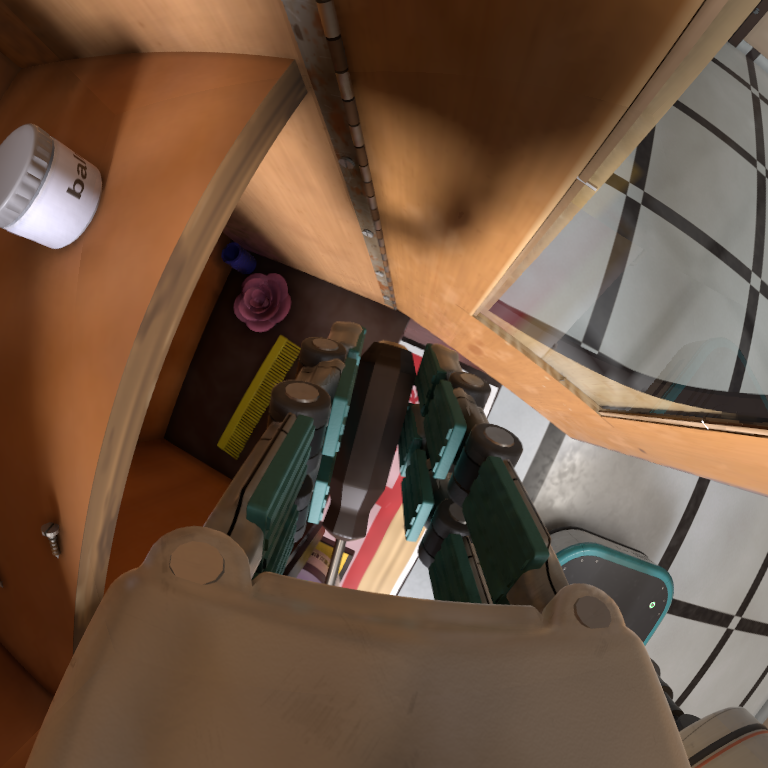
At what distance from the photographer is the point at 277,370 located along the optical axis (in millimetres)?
486

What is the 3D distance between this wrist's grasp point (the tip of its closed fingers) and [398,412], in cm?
1.6

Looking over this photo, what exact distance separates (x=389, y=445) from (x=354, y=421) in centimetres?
1.8

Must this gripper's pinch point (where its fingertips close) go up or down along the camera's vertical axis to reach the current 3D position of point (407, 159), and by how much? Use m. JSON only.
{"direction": "up", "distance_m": 0.093}

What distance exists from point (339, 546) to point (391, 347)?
92 mm

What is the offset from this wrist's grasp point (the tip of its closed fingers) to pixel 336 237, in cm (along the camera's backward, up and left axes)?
(-13.6, 12.0, 3.5)

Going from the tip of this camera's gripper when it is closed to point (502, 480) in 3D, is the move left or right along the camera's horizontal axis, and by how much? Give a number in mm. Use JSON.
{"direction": "right", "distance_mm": 27}

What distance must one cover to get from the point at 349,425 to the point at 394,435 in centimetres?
1.9

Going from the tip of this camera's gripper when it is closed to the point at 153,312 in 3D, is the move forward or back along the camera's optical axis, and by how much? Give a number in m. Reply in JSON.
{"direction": "back", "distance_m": 0.048}

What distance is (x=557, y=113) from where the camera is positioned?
0.223 feet

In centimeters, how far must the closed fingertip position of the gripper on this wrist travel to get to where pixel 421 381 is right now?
1.9

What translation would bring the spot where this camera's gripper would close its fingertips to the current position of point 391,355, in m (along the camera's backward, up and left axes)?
(-0.012, 0.021, -0.004)

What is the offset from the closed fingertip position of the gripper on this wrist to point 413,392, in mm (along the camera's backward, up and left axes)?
(-540, -5, -52)

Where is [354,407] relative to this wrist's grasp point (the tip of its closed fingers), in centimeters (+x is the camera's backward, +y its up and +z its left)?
(-1.4, 0.0, 1.1)

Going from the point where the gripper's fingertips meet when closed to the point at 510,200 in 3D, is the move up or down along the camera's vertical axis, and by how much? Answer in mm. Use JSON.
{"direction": "up", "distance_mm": 69}

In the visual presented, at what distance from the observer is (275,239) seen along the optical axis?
37.1 cm

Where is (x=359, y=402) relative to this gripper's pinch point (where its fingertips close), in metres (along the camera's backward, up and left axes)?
(-0.012, 0.002, 0.009)

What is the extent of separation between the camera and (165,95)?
0.326 feet

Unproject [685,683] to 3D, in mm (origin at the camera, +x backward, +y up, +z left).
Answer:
(-933, -1195, -1203)

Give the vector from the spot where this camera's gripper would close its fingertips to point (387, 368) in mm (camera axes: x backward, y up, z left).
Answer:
(-10, 16, -2)
